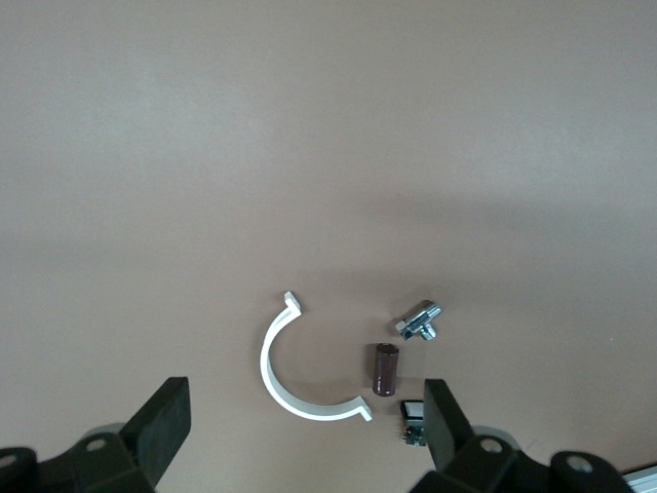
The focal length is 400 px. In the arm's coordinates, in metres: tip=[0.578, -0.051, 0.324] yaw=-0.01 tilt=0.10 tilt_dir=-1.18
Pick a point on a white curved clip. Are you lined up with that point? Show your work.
White curved clip: pixel (274, 388)
Going straight down, the gripper lands at: (312, 253)
Gap right in the image ≈ -0.052 m
Gap up in the image ≈ -0.172 m
Image right, in the arm's axes = (cos(yaw), sin(yaw)) = (cos(-0.01), sin(-0.01)) = (1.000, -0.010)
Image up, in the arm's axes = (-sin(yaw), cos(yaw)) = (0.010, 1.000)
Move = gap right × image right + gap up × image up = -0.052 × (1.000, -0.010) + (-0.172) × (0.010, 1.000) = (-0.054, -0.171) m
New position = tip + move = (0.578, -0.051) + (-0.054, -0.171) = (0.524, -0.222) m
Distance to move = √((-0.054)² + (-0.171)²) = 0.179 m
Lined up (within 0.02 m)? 0.179 ≥ 0.02, so no
